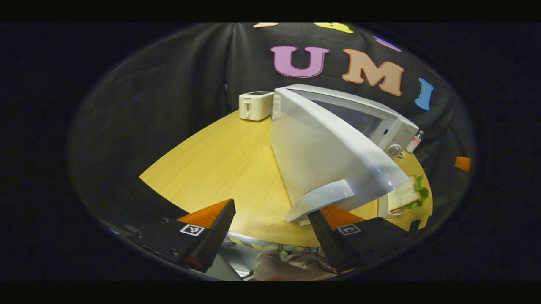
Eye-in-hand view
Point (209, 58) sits 0.512 metres from the camera.
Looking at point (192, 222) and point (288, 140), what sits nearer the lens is point (192, 222).
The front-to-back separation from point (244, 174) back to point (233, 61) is 0.249 metres.
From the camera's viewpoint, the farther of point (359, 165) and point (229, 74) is point (229, 74).
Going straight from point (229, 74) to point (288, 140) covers 0.728 metres.
